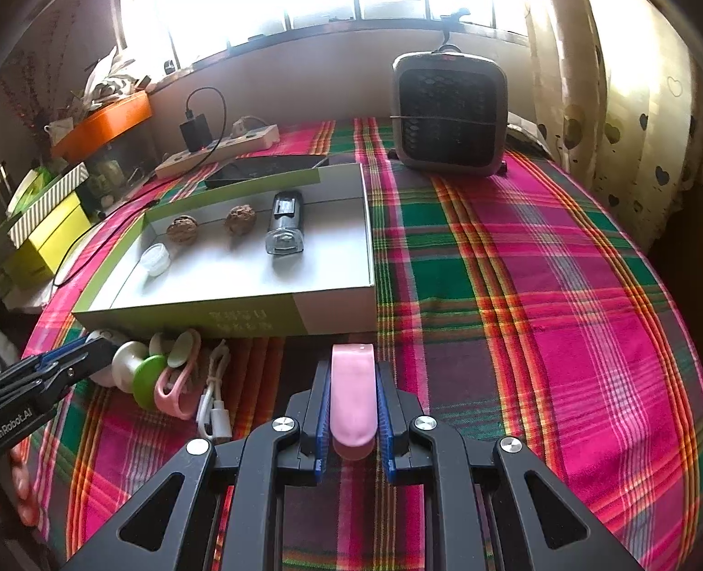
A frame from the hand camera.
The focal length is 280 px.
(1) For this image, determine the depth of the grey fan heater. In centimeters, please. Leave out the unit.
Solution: 21.7
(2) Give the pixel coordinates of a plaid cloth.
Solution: (512, 290)
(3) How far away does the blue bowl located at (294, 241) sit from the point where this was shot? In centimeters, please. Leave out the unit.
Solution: Not in this picture.
